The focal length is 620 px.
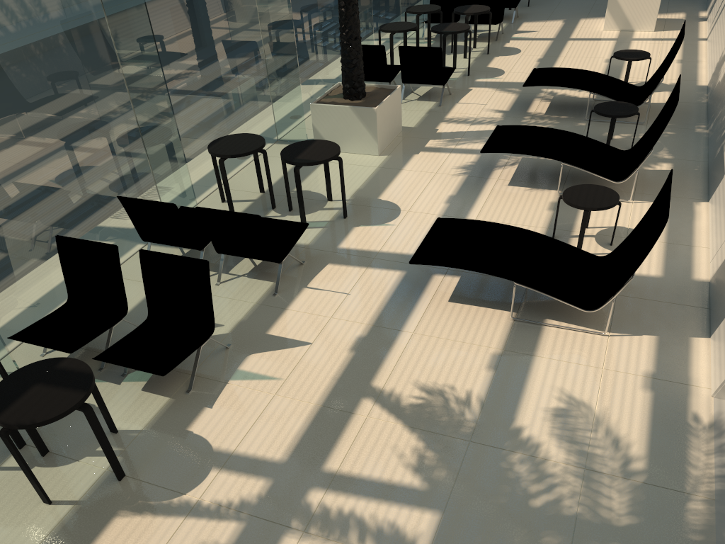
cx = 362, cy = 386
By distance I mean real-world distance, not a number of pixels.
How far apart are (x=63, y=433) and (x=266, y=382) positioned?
64.9 inches

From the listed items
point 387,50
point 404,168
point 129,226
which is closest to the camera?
point 129,226

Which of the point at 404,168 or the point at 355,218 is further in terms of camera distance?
the point at 404,168

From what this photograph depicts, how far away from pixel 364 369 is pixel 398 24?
8789 millimetres

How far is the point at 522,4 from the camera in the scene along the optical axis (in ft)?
50.0

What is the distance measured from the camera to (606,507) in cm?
406

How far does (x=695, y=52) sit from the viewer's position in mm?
11411

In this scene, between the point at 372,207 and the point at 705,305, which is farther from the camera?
the point at 372,207

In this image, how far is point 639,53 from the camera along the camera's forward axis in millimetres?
9827

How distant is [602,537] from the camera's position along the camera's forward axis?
12.8 ft

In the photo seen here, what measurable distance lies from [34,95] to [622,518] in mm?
5900

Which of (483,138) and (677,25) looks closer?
(483,138)

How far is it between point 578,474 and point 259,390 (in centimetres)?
258

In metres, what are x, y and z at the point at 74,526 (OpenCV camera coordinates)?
(-1.97, 0.95, 4.22)

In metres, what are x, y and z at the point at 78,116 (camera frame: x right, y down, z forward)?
(-2.73, -2.60, 5.94)

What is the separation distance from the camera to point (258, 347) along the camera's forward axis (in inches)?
220

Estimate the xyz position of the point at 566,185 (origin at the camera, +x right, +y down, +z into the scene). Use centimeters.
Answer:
(252, -248, 763)

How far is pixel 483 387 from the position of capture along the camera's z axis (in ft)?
16.4

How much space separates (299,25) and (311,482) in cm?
786

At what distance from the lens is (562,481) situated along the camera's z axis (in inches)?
167

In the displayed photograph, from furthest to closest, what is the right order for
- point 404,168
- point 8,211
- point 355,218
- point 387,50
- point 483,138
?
point 387,50 → point 483,138 → point 404,168 → point 355,218 → point 8,211

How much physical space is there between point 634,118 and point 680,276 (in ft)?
14.4

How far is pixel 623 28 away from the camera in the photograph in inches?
503
